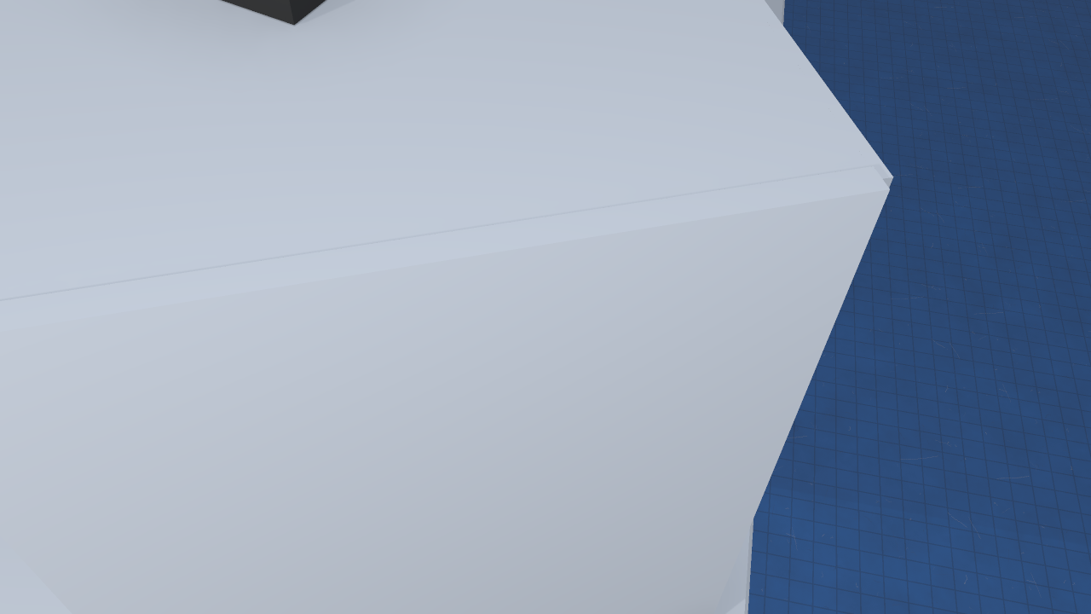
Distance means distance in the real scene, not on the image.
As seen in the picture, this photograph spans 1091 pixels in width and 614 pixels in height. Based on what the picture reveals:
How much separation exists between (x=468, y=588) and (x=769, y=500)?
0.962 metres

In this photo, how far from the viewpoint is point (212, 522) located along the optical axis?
26.9 cm

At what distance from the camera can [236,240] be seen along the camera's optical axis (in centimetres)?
21.4

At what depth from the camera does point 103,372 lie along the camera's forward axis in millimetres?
211

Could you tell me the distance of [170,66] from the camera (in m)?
0.257

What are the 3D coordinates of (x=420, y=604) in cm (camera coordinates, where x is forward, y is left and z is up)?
(34.7, 4.7, -11.2)

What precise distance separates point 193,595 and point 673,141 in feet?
0.688

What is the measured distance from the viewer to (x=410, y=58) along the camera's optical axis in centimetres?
26.2

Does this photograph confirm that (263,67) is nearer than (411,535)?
Yes

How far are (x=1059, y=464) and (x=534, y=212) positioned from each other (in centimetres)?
130.7

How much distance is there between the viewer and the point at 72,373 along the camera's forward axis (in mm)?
209

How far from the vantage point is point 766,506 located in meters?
1.231

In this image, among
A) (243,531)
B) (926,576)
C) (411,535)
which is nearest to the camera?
(243,531)

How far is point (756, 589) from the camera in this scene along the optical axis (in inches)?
45.48

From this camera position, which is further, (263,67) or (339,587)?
(339,587)

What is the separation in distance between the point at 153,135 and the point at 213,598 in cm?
15.6

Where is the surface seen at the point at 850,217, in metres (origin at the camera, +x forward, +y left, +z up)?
(0.235, -0.078, 0.023)

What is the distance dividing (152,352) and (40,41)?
115mm

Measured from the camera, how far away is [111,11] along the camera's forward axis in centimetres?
27.4

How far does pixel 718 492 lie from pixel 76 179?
0.232m

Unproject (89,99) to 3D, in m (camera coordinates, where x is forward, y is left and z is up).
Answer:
(0.246, 0.122, 0.056)

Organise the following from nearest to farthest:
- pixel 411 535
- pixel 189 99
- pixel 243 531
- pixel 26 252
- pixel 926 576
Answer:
pixel 26 252 < pixel 189 99 < pixel 243 531 < pixel 411 535 < pixel 926 576
